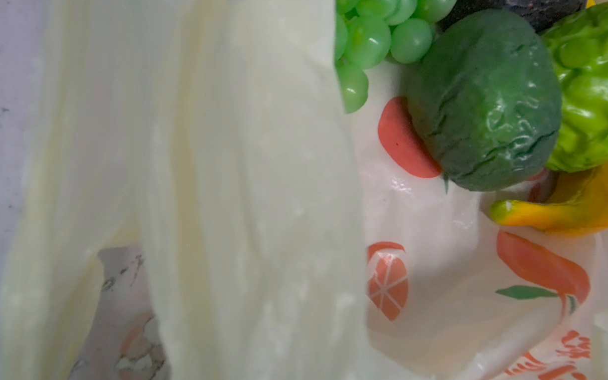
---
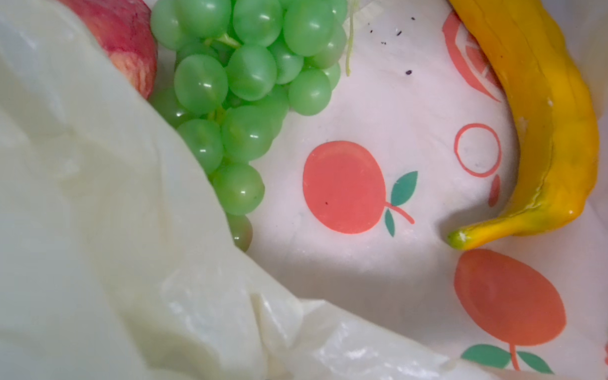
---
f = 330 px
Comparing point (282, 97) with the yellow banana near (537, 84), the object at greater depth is the yellow banana near (537, 84).
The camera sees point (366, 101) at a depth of 0.179 metres.
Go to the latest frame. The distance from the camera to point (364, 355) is 0.088 metres.
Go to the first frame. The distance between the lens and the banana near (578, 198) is 0.172 metres.
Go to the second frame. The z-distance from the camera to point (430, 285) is 0.168 metres.
